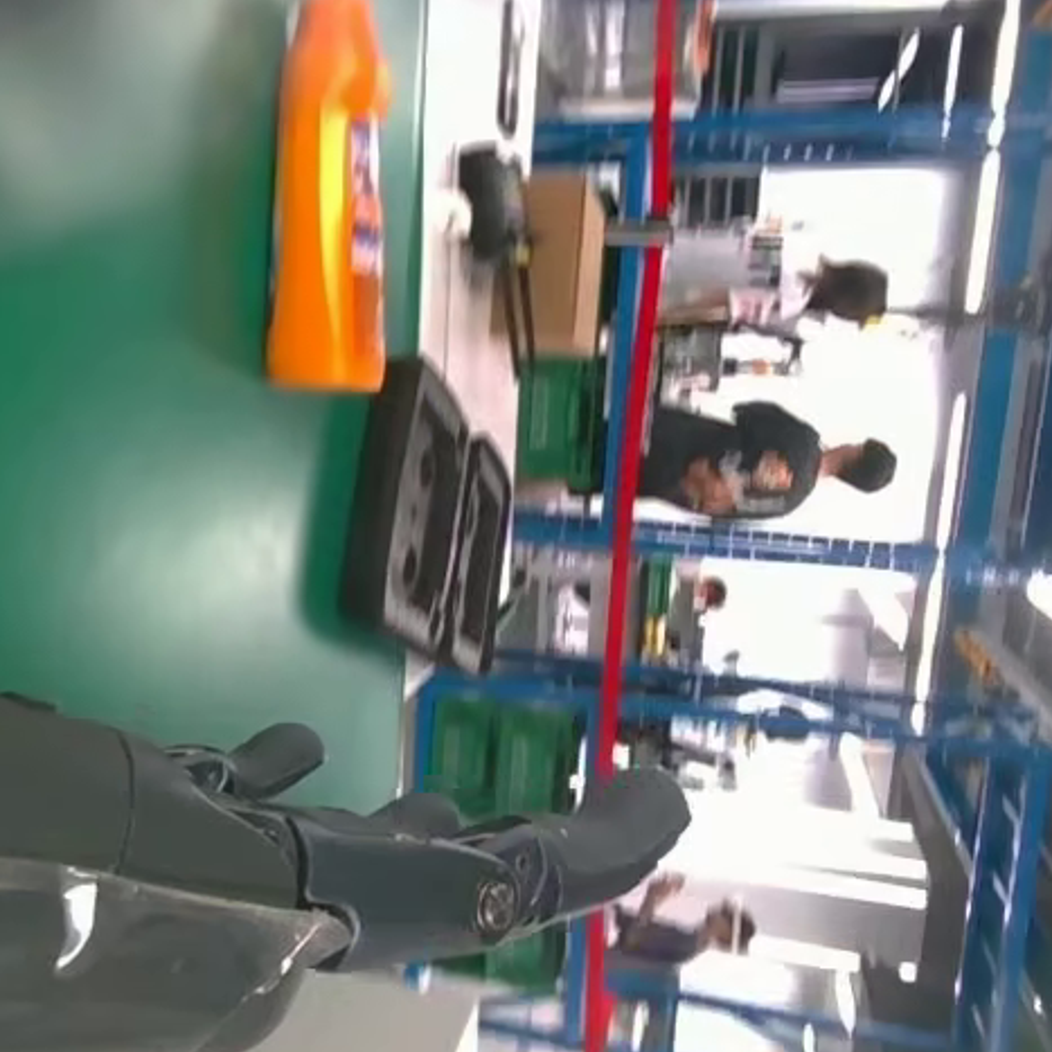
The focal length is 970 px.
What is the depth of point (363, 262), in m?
0.68
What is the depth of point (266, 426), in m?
0.72
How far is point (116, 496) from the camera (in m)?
0.55
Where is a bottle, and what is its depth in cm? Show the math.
Position in the image: (325, 311)
Opposite edges: (278, 192), (379, 194)
Size in pixels = √((379 - 278)² + (194 - 192)²) = 101 px
Actual size ≈ 7.1 cm
Depth = focal length × actual size / size in pixels = 970 × 7.1 / 101 = 68.2 cm
